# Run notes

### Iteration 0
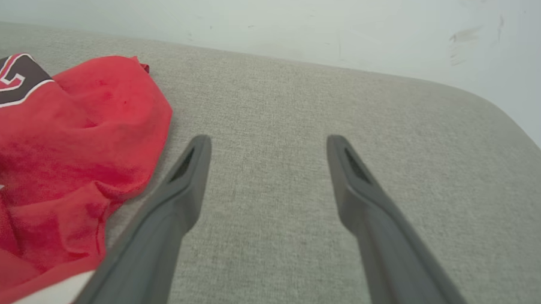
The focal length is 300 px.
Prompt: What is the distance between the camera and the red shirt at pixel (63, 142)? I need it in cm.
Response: 16.9

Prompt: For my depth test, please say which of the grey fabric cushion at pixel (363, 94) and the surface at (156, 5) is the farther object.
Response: surface at (156, 5)


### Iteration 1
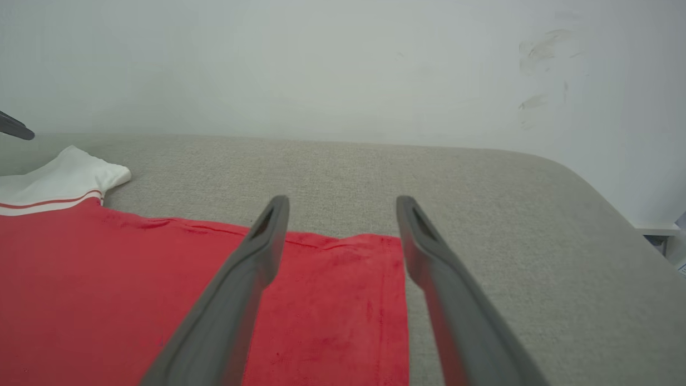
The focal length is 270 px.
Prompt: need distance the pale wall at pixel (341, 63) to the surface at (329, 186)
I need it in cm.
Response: 28.3

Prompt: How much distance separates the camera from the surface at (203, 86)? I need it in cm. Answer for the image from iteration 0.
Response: 27.9

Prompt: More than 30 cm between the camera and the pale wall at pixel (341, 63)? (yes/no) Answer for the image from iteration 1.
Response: Yes.


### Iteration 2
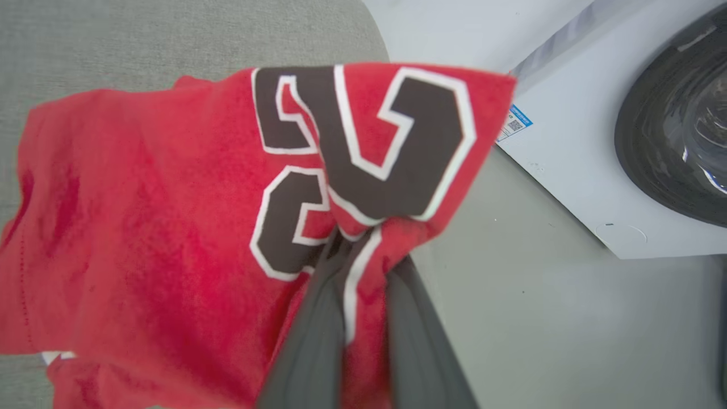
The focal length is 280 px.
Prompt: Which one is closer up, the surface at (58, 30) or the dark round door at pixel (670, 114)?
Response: surface at (58, 30)

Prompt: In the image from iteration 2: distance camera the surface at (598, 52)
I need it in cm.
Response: 54.3

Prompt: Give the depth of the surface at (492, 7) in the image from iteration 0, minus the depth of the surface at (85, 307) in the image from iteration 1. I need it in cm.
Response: 26.5

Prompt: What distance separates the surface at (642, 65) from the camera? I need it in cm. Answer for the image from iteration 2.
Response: 50.0

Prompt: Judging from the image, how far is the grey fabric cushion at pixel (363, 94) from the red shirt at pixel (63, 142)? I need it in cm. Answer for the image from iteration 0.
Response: 27.5

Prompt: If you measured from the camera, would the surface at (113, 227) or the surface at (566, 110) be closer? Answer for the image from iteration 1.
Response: surface at (113, 227)

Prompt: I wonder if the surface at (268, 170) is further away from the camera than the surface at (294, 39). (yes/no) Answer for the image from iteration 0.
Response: No.

